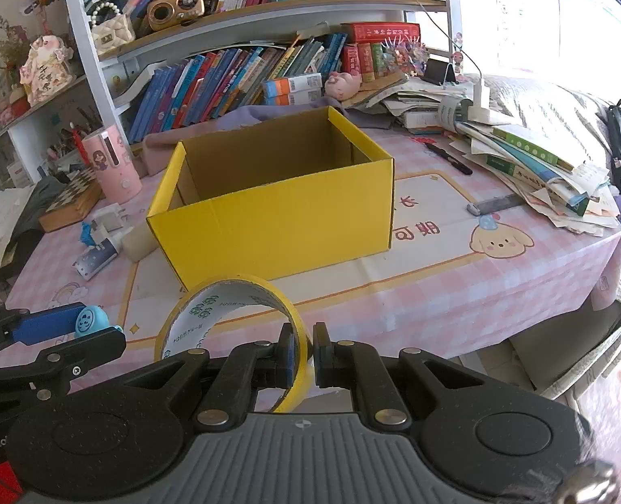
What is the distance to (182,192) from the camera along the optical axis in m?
0.378

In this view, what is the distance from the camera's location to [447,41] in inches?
27.28

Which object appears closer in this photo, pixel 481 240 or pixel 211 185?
pixel 481 240

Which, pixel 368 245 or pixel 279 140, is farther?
pixel 279 140

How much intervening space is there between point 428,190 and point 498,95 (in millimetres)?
758

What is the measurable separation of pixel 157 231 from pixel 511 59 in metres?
1.481

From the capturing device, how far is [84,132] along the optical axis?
0.754 metres

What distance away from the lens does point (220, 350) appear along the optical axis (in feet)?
0.919

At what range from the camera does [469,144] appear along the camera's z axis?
52.9cm

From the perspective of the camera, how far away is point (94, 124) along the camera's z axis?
753 millimetres

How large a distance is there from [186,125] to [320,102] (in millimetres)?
377

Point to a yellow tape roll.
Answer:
(239, 308)

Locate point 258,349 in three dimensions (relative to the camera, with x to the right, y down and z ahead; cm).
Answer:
(-1.7, 3.2, 9.5)

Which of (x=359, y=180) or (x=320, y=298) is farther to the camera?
(x=320, y=298)

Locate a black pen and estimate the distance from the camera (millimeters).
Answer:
(449, 159), 503 millimeters

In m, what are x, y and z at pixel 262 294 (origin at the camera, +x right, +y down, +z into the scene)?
(-0.023, 0.021, 0.147)

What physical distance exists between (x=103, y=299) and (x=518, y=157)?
68.3cm

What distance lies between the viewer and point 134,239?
0.394 meters

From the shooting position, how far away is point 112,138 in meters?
0.474
